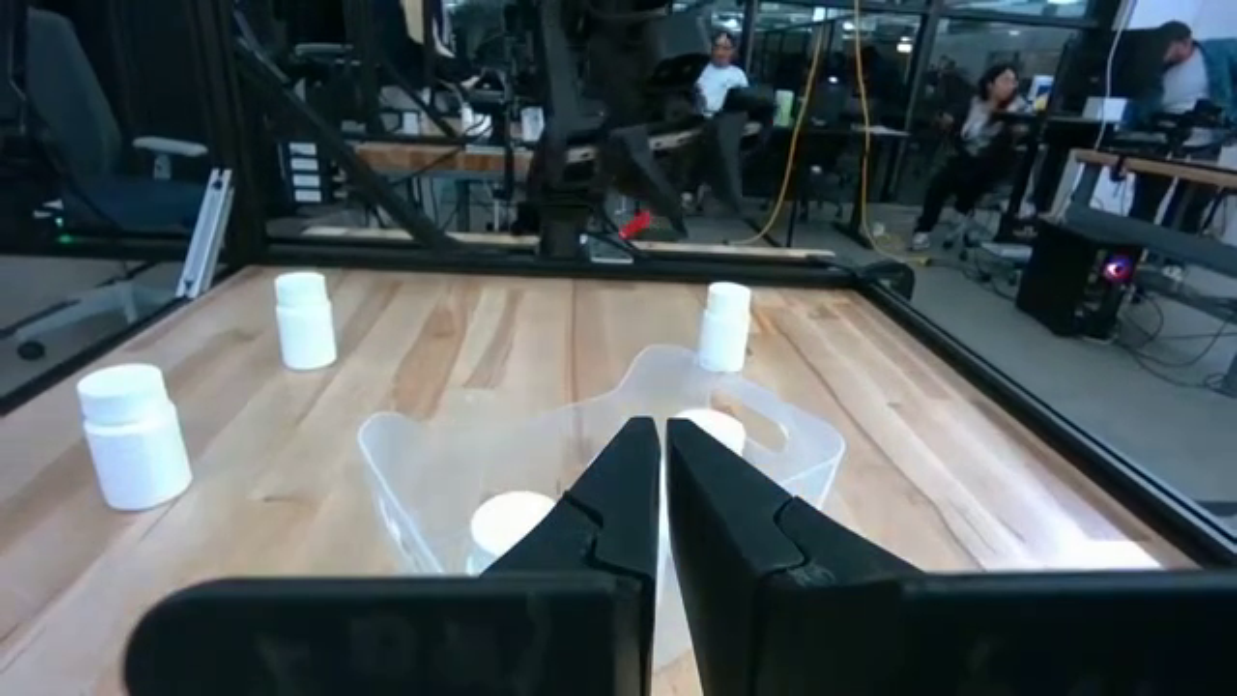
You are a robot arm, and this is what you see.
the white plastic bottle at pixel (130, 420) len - 78 mm.
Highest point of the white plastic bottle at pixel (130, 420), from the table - 72 mm.
